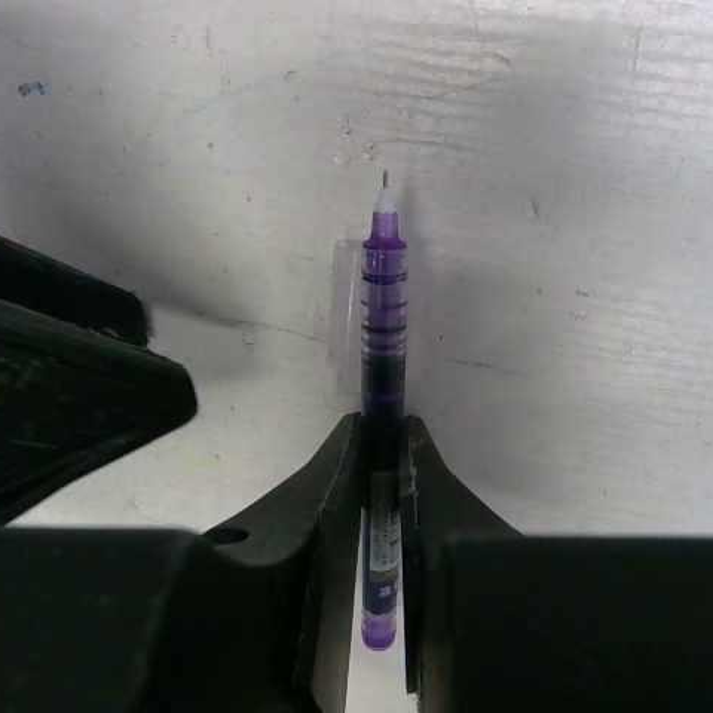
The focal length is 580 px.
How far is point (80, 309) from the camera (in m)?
0.14
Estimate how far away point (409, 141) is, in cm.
12.4
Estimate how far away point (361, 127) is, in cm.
12.5
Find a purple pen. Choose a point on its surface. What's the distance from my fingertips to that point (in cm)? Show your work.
Where the fingertips would meet: at (384, 430), depth ≈ 14.9 cm
Purple pen: at (383, 251), depth ≈ 11.7 cm
Ahead = object depth - fingertip depth = 11.7 - 14.9 = -3.2 cm
Right of the fingertips ≈ 0.1 cm
Down from the fingertips ≈ -3.9 cm
Total distance = √(ahead² + right² + down²) = √((-3.2)² + 0.1² + (-3.9)²) = 5.0 cm
